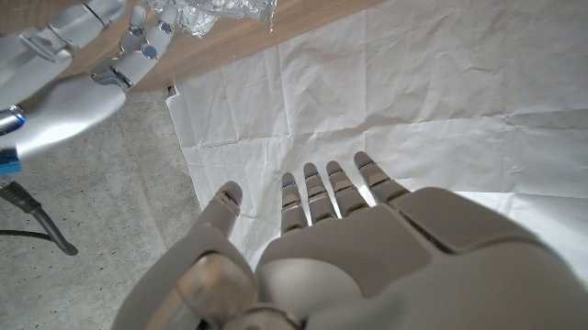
The estimated depth of point <450, 173> from the camera is 394mm.
The distance between the lens and point <361, 55> is 471mm.
Measured point to point, point <450, 173> and point <190, 40> are 597mm apart.
Comparing point <444, 27> with point <190, 40>, the nearer to the camera is point <444, 27>.
From where the picture was taken, point <398, 103> is about 436mm away.
The camera's distance to point <98, 44> comes out to 389mm.
The depth of point <149, 208> is 882mm.
